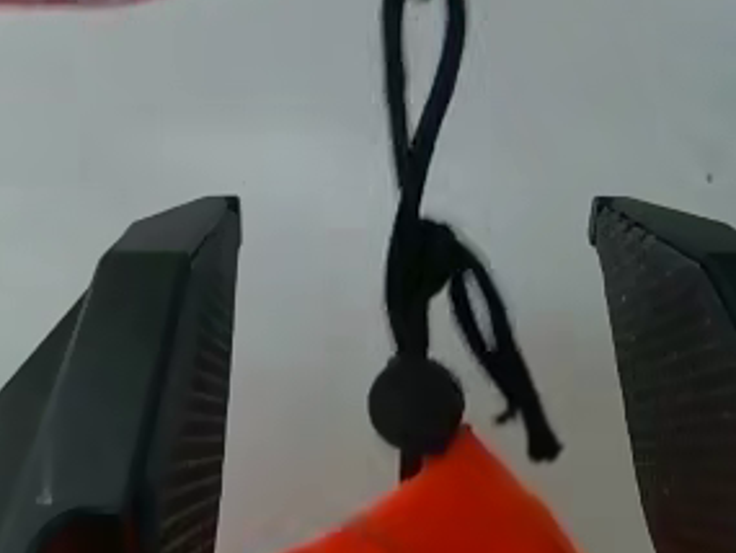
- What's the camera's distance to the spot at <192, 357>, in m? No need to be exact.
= 0.07
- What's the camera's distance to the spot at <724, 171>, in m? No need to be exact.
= 0.24
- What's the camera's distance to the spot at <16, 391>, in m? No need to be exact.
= 0.07
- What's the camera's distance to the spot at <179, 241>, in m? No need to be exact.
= 0.09
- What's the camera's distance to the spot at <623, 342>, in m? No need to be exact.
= 0.11
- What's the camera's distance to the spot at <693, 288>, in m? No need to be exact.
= 0.08
